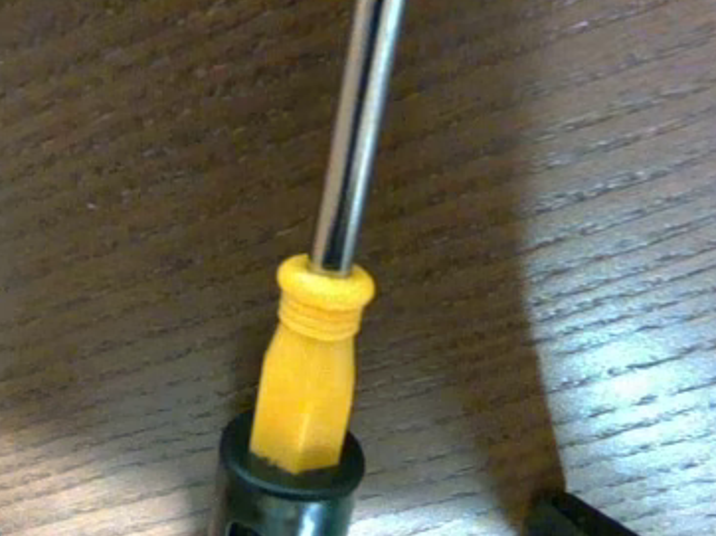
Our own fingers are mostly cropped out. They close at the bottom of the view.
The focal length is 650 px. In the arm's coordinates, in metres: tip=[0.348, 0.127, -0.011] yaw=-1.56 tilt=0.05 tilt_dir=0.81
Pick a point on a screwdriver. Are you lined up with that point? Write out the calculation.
Screwdriver: at (291, 453)
Where the gripper would land: (265, 523)
Offset right in the image ≈ 0.003 m
Offset up in the image ≈ 0.022 m
Image right, in the arm's axes = (cos(yaw), sin(yaw)) = (cos(-1.56), sin(-1.56)) = (0.011, -1.000)
Image up, in the arm's axes = (-sin(yaw), cos(yaw)) = (1.000, 0.011)
Move = offset right · image right + offset up · image up = 0.003 · (0.011, -1.000) + 0.022 · (1.000, 0.011) = (0.022, -0.003) m
New position = tip + move = (0.348, 0.127) + (0.022, -0.003) = (0.370, 0.124) m
Length of the move = √(0.022² + (-0.003)²) = 0.022 m
Lined up (within 0.02 m)? 0.022 ≥ 0.02, so no
